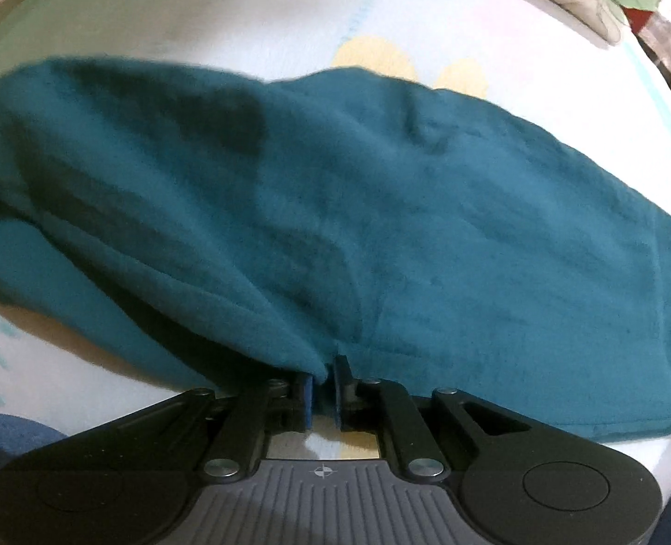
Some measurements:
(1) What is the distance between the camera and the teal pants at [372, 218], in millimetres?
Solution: 160
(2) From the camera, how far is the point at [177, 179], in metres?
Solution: 0.149
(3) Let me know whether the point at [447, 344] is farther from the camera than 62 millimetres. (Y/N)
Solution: Y
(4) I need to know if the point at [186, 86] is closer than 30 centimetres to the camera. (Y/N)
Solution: Y
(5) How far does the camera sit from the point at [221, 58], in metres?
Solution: 0.213
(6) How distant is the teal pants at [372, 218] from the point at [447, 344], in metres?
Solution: 0.067
